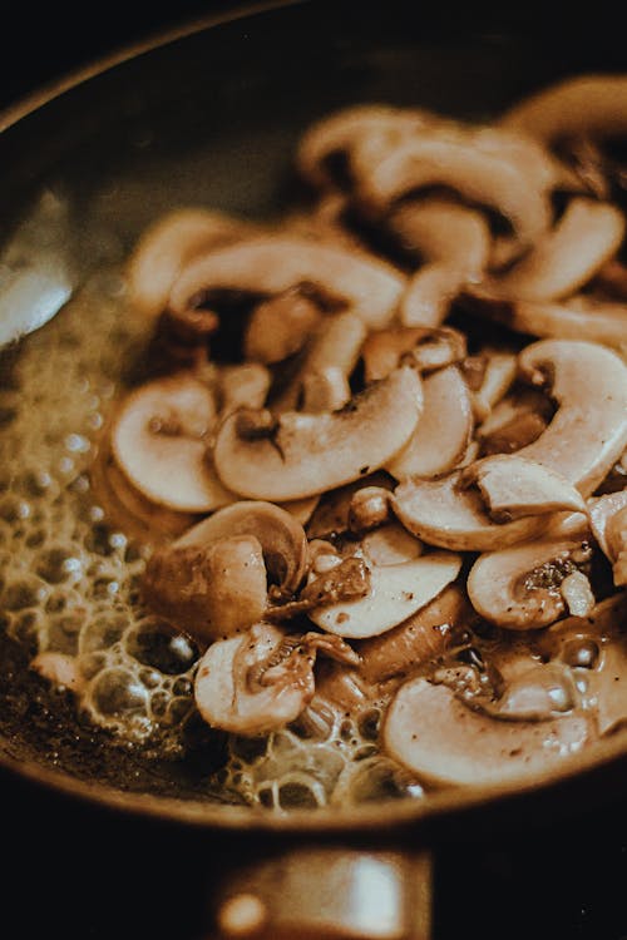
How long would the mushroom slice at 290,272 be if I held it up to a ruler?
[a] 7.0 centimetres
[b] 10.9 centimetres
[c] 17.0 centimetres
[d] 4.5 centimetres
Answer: [d]
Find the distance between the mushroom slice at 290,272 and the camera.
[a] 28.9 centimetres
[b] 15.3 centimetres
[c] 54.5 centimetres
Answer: [a]
